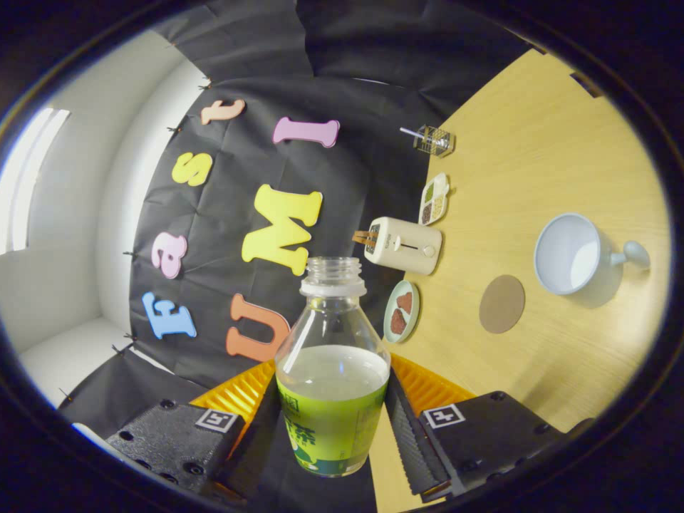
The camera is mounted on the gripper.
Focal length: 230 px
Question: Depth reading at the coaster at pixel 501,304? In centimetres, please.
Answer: 30.5

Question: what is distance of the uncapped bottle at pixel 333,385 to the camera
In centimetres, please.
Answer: 8.6

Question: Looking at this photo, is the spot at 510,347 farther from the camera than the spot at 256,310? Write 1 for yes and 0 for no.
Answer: 0

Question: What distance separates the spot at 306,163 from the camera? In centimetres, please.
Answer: 84.3

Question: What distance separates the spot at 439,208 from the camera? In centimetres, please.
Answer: 56.4

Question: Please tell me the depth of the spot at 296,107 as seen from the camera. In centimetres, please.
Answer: 82.8

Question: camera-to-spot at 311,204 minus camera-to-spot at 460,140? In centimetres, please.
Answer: 27.5

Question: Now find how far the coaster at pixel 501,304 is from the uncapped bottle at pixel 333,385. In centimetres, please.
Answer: 34.8

